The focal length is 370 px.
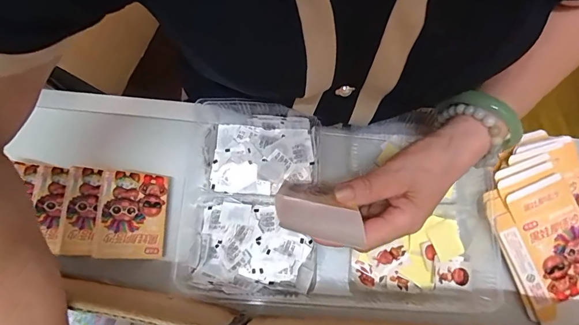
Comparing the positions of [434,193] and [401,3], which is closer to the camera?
[401,3]

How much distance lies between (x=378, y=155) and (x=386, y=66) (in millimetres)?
166

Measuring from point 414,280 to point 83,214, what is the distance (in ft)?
1.15

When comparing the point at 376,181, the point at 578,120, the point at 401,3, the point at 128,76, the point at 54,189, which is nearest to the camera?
the point at 401,3

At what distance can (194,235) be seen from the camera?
393 mm

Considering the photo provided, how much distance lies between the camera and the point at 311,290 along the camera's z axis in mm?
362

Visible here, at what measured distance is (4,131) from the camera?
25.5 cm

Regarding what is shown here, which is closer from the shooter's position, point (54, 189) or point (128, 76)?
point (54, 189)

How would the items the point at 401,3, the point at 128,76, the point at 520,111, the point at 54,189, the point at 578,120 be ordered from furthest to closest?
the point at 578,120 → the point at 128,76 → the point at 54,189 → the point at 520,111 → the point at 401,3

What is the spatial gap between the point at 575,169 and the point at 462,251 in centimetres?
14.5

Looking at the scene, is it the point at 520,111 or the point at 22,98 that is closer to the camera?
the point at 22,98

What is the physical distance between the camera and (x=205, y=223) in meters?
0.40

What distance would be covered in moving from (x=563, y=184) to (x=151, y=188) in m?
0.44

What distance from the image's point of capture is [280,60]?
0.30 m

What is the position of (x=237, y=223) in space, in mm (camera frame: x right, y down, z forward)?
(-55, 65, 389)

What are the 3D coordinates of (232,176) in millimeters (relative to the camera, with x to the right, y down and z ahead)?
(-65, 16, 422)

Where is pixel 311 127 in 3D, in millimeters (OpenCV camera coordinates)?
(25, -41, 428)

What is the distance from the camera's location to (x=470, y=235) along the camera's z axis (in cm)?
39.4

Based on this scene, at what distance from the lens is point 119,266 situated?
1.288ft

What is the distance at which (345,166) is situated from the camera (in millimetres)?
430

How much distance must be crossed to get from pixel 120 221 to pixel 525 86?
0.41m

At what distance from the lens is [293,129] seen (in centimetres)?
43.0

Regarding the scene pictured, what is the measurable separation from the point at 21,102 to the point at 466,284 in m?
0.42
